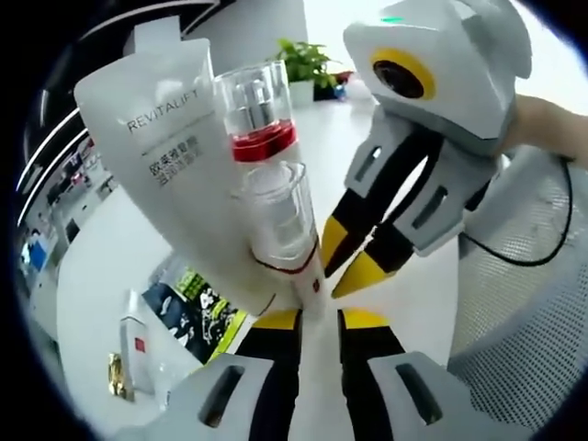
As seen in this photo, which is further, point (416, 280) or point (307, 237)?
point (416, 280)

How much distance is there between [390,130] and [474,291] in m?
0.17

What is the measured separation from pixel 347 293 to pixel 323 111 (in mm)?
726

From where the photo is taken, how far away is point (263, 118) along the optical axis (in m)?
0.09

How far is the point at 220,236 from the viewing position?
76 mm

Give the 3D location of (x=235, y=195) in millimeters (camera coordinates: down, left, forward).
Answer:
(-13, 32, 75)

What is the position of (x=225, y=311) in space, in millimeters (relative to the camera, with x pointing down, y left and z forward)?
(78, 79, 152)

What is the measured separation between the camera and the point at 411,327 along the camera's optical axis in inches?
5.01

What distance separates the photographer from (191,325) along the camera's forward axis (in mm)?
142

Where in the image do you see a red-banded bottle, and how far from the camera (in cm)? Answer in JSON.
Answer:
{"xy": [257, 110], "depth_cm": 8.2}

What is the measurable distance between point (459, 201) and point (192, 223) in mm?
116

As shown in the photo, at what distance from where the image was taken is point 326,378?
0.11 meters

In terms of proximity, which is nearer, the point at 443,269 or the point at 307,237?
the point at 307,237

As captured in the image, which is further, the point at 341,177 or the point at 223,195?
the point at 341,177

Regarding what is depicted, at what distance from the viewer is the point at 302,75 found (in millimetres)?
641

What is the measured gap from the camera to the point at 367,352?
0.06 meters

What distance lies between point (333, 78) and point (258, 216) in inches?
37.59

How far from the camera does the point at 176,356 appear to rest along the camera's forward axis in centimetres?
11.9

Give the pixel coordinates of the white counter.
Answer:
(100, 276)

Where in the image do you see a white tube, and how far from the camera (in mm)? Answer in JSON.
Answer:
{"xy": [157, 146], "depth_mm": 44}

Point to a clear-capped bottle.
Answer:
(281, 220)
